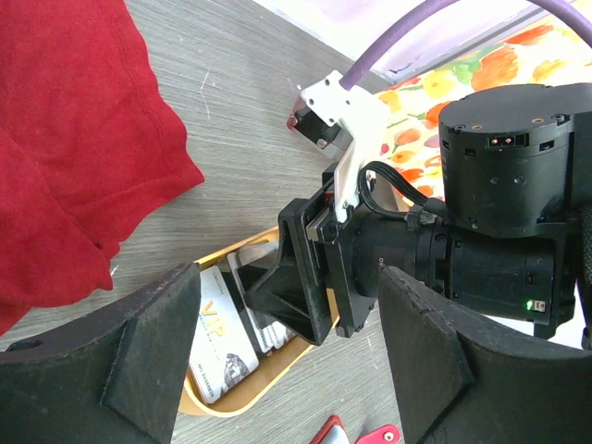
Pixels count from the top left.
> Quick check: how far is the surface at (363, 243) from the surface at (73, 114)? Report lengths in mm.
213
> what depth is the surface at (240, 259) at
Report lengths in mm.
331
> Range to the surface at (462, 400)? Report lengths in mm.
75
